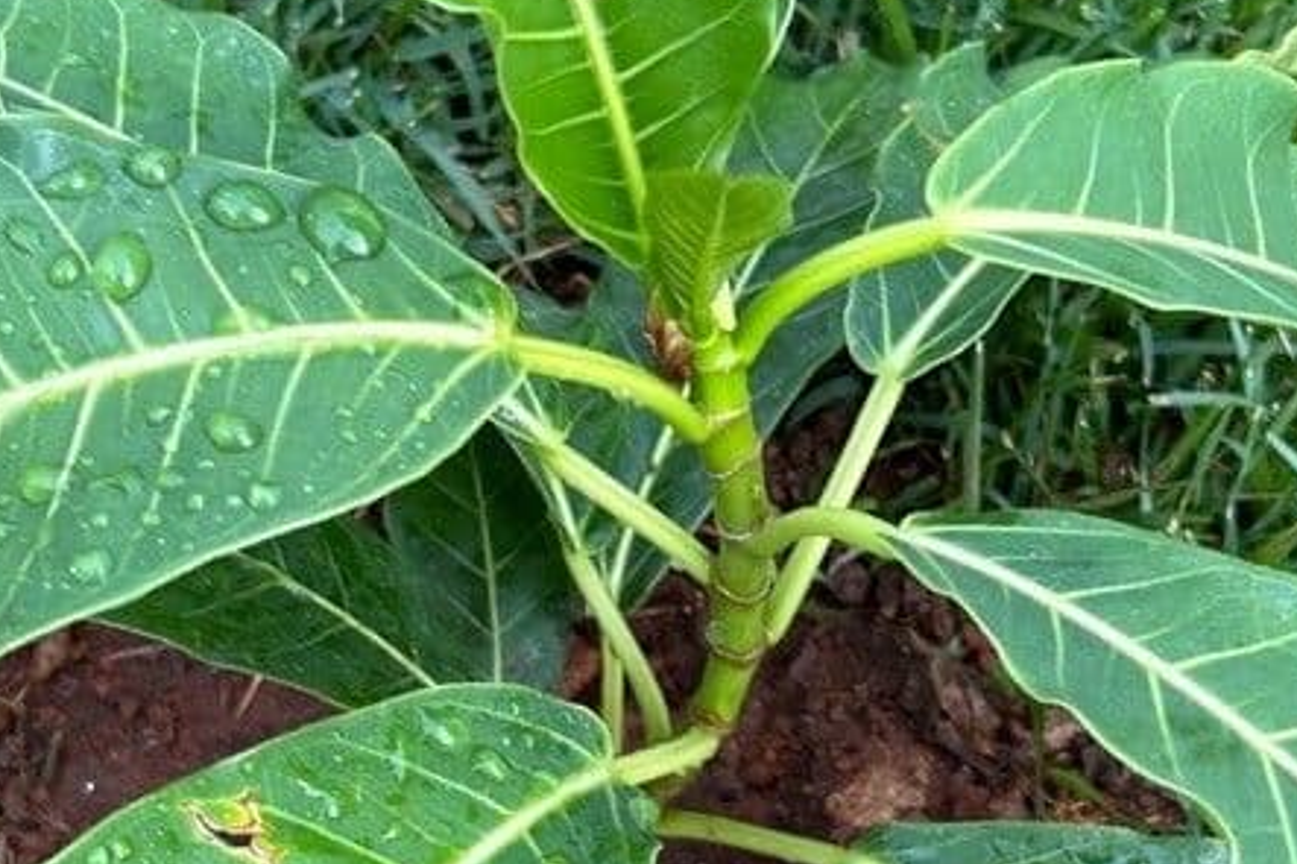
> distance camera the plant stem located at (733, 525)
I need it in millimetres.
887 millimetres.
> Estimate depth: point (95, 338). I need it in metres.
0.776 metres.
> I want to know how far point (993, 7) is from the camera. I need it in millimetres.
1113 millimetres.
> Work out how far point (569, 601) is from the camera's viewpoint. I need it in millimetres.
1003 millimetres.
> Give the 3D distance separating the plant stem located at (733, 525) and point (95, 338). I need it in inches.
7.0 inches.
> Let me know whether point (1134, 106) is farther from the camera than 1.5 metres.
No.
